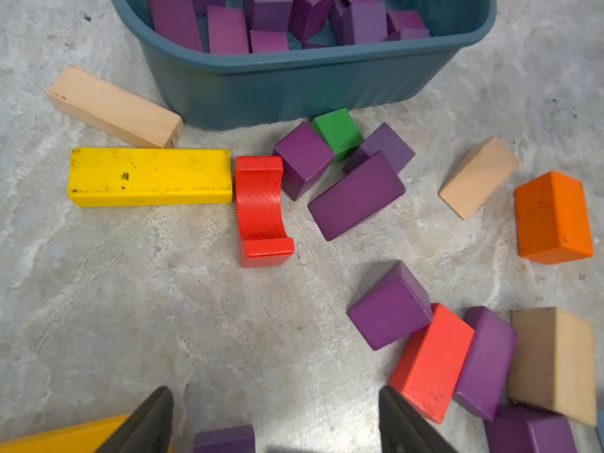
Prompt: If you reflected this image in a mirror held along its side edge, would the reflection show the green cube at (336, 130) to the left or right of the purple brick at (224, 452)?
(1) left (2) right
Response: (1)

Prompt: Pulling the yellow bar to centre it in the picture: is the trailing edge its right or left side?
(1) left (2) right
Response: (1)

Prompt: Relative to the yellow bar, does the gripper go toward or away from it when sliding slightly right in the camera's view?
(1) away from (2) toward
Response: (1)

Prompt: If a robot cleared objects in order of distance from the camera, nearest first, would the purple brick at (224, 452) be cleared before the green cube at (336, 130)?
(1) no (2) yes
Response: (2)

